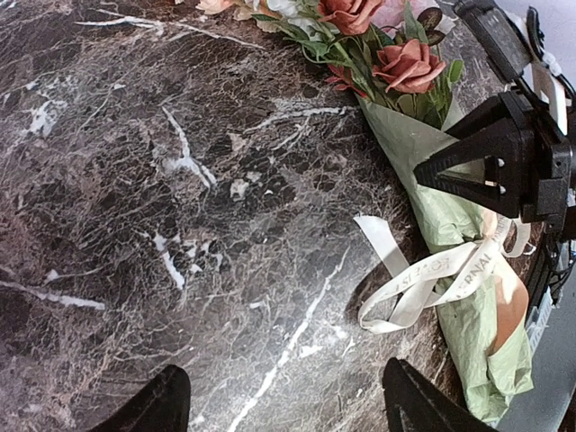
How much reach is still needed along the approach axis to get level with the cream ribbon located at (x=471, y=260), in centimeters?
about 11.1 cm
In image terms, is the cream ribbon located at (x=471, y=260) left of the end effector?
no
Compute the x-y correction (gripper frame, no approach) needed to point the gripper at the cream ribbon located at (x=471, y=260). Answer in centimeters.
14.3 cm right / 2.6 cm down
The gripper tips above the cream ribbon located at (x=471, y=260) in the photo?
no
